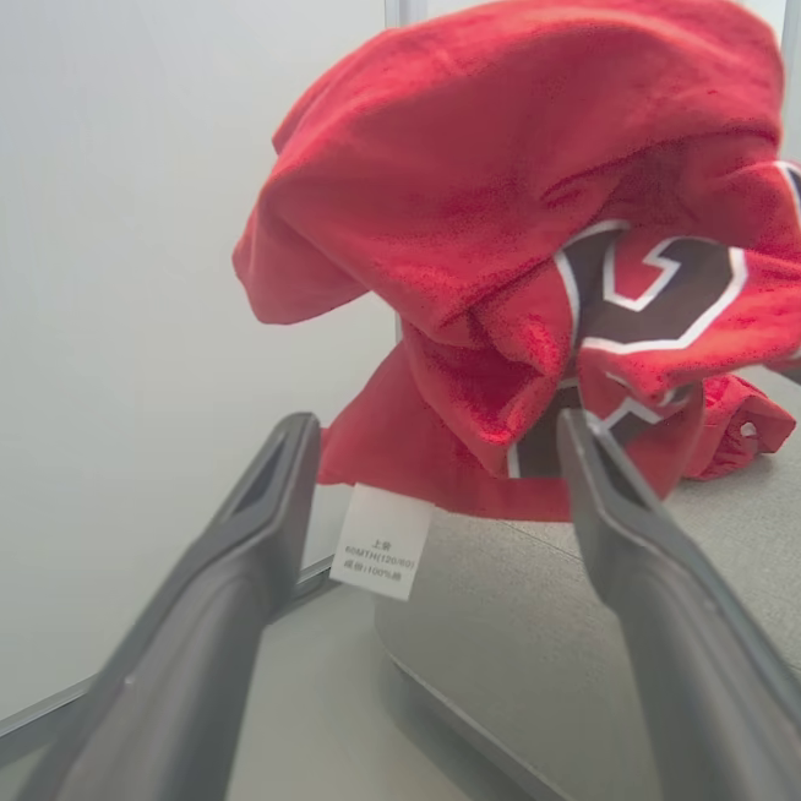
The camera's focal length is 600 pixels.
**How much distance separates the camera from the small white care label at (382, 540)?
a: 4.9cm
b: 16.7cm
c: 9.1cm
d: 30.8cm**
b

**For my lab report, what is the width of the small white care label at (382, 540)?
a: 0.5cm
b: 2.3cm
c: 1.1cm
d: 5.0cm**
b

